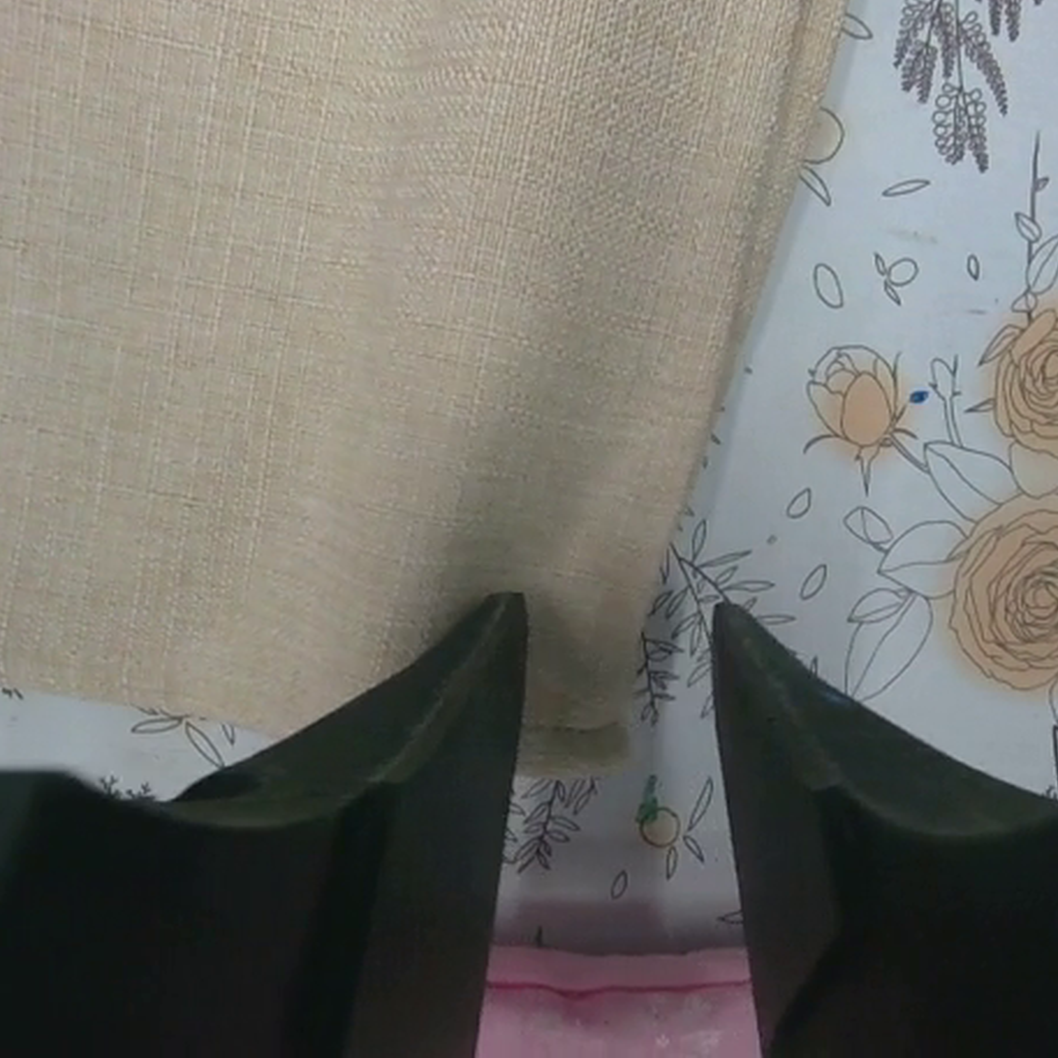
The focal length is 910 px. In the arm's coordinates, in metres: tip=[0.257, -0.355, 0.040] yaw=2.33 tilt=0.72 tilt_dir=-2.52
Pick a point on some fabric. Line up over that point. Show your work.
Fabric: at (334, 269)
Where the gripper would land: (609, 605)
Gap right in the image ≈ -0.045 m
Gap up in the image ≈ 0.057 m
Image right, in the arm's axes = (cos(yaw), sin(yaw)) = (cos(2.33), sin(2.33)) = (-0.688, 0.725)
Image up, in the arm's axes = (-sin(yaw), cos(yaw)) = (-0.725, -0.688)
Move = gap right × image right + gap up × image up = -0.045 × (-0.688, 0.725) + 0.057 × (-0.725, -0.688) = (-0.010, -0.072) m
New position = tip + move = (0.257, -0.355) + (-0.010, -0.072) = (0.247, -0.427) m
Distance to move = √((-0.010)² + (-0.072)²) = 0.073 m
Lined up to begin with (within 0.02 m)? 0.073 ≥ 0.02, so no
